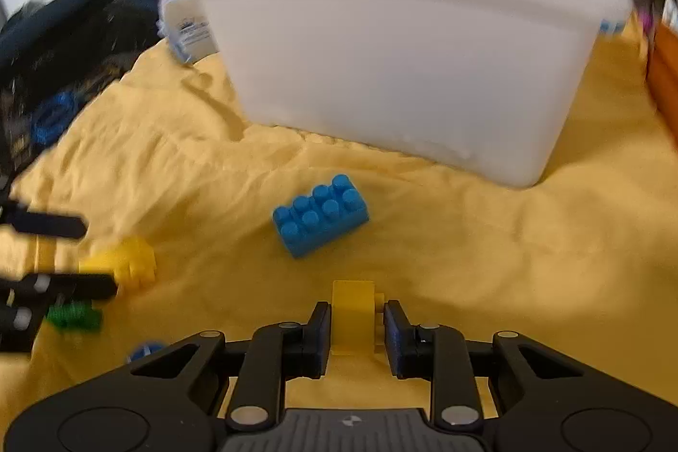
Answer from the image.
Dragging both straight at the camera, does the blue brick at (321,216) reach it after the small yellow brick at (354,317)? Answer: yes
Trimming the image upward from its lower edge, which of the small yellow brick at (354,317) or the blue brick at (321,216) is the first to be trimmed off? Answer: the small yellow brick
